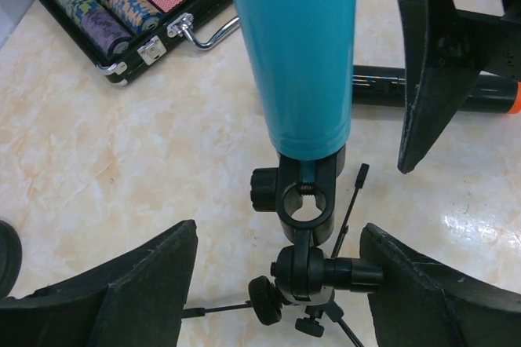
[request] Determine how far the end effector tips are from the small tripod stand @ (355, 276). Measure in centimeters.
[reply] 4.8
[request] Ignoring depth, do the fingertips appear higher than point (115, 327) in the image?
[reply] yes
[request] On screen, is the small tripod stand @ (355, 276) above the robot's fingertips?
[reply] no
